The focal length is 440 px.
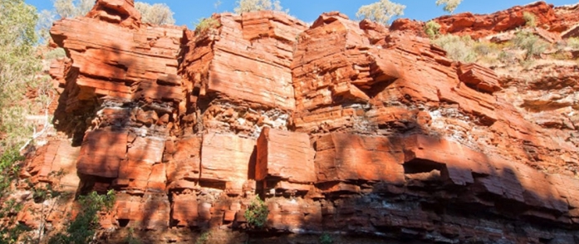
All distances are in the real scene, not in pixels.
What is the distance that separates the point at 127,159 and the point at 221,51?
4600 mm

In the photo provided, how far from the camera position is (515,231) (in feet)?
47.1

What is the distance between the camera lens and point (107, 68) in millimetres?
14058

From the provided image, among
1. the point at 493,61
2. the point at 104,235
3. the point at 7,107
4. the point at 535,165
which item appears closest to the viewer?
the point at 104,235

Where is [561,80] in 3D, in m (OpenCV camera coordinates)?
(12.67, -1.95, 20.67)

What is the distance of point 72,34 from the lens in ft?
45.9

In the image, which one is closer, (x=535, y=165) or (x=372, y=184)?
(x=372, y=184)

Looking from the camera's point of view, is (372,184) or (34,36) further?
(34,36)

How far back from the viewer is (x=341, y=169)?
12123 mm

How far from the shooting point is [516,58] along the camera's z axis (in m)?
25.0

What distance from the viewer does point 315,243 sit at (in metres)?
11.3

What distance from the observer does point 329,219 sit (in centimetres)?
1172

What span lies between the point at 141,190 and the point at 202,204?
192 centimetres

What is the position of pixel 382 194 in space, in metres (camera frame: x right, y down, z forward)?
(2.55, 2.00, 12.10)

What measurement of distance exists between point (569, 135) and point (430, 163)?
30.7 ft

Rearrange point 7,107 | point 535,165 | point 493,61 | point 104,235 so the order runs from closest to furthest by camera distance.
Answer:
point 104,235, point 7,107, point 535,165, point 493,61

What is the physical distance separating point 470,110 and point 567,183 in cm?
445

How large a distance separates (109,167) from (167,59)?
4.52m

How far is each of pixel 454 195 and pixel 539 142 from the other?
6.77m

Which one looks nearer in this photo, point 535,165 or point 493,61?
point 535,165

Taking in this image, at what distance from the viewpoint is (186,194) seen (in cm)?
1211

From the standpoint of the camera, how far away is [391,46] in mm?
15617

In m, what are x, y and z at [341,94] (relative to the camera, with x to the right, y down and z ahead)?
(1.69, -0.90, 14.19)
